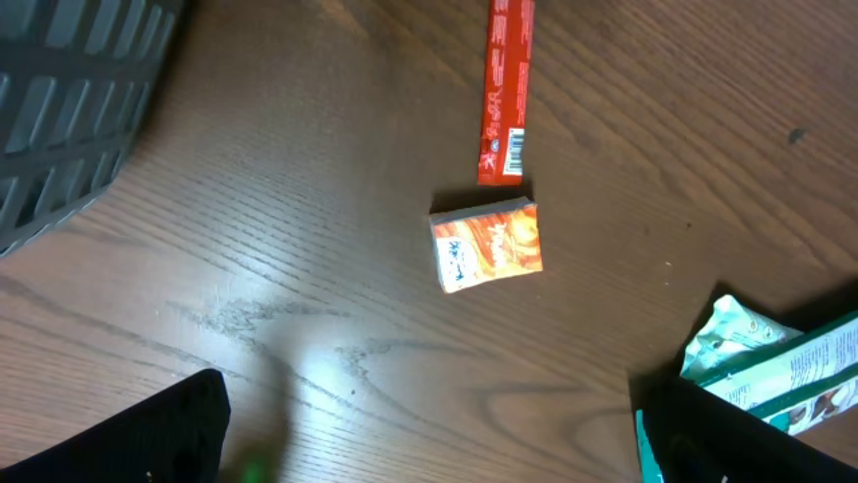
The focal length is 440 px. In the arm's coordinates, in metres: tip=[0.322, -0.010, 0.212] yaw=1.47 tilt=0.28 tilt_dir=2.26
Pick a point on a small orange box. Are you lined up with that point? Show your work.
Small orange box: pixel (487, 235)
Spot straight below the gripper: (367, 210)
Error right in the picture ≈ 0.078 m
Error up in the picture ≈ -0.014 m
Picture right, in the arm's axes = (cos(yaw), sin(yaw)) = (cos(1.47), sin(1.47)) = (0.101, 0.995)
Picture up, in the arm's axes = (-sin(yaw), cos(yaw)) = (-0.995, 0.101)
Move = error right · picture right + error up · picture up = 0.078 · (0.101, 0.995) + (-0.014) · (-0.995, 0.101) = (0.022, 0.076) m
New position = tip + move = (0.322, -0.010) + (0.022, 0.076) = (0.344, 0.066) m
Distance to move = √(0.022² + 0.076²) = 0.079 m
Lined up (within 0.02 m)? 0.079 ≥ 0.02, so no
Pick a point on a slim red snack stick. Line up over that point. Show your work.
Slim red snack stick: pixel (516, 26)
Spot straight below the gripper: (367, 210)
Error right in the picture ≈ 0.099 m
Error up in the picture ≈ 0.122 m
Picture right, in the arm's axes = (cos(yaw), sin(yaw)) = (cos(1.47), sin(1.47)) = (0.101, 0.995)
Picture up, in the arm's axes = (-sin(yaw), cos(yaw)) = (-0.995, 0.101)
Move = error right · picture right + error up · picture up = 0.099 · (0.101, 0.995) + 0.122 · (-0.995, 0.101) = (-0.111, 0.111) m
New position = tip + move = (0.322, -0.010) + (-0.111, 0.111) = (0.211, 0.101) m
Distance to move = √((-0.111)² + 0.111²) = 0.157 m
Lined up to begin with (within 0.02 m)? 0.157 ≥ 0.02, so no
